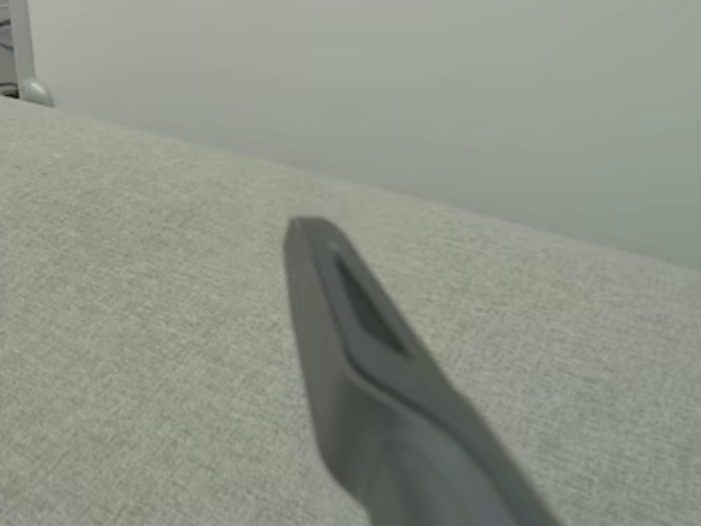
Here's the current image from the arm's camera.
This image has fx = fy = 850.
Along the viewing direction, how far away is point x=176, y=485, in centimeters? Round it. Estimated at 26 centimeters.
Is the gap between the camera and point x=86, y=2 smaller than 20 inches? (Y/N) N
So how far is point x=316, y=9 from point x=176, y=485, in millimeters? I get 474 millimeters.
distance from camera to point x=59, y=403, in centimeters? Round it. 28 centimeters from the camera.
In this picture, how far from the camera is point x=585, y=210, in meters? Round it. Estimated at 0.66 meters.
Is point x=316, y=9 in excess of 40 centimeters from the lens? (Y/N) Y
